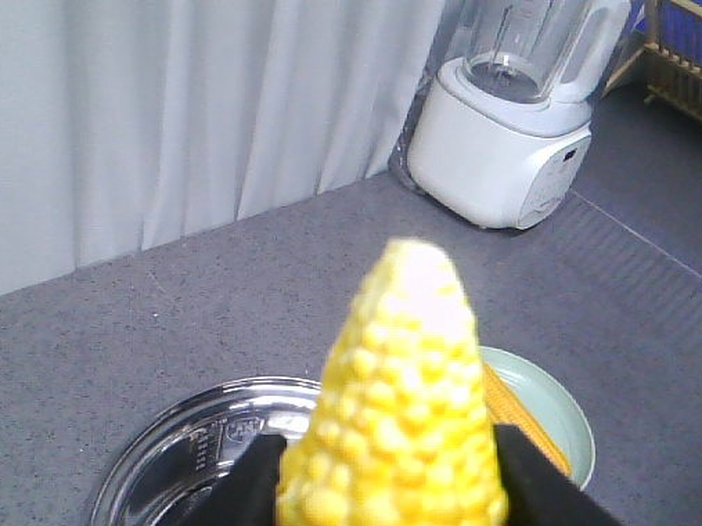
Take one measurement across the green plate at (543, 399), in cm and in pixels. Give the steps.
Real size ≈ 14.7 cm
Edges: (510, 353), (593, 468)
Apparent size = √((593 − 510)² + (468 − 353)²) = 142 px
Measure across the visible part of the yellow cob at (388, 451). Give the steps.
Real size ≈ 3.2 cm
Edges: (287, 451), (495, 451)
Apparent size = 495 − 287 = 208 px
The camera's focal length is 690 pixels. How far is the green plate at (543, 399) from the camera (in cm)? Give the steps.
Distance from the camera = focal length × real size / apparent size = 690 × 14.7 / 142 = 71.4 cm
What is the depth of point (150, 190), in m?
0.728
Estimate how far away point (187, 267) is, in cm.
76.6
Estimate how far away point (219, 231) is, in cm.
82.5
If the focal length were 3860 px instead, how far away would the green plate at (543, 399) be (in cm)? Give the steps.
Distance from the camera = focal length × real size / apparent size = 3860 × 14.7 / 142 = 399.6 cm
